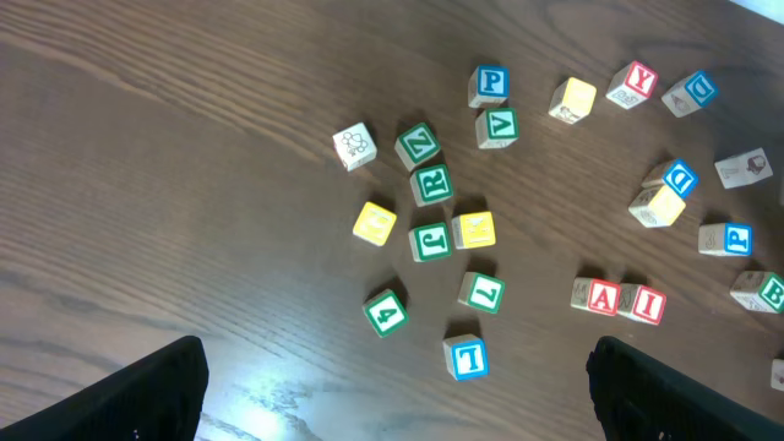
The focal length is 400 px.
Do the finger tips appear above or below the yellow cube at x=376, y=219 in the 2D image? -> Below
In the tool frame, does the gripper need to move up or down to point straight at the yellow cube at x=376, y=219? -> Down
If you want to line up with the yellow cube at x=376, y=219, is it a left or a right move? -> Left
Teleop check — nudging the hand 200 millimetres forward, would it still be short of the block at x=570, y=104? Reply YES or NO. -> YES
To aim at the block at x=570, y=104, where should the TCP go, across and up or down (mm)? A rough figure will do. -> 170 millimetres right and 4 millimetres up
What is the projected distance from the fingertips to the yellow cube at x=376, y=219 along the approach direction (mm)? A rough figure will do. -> 244 millimetres
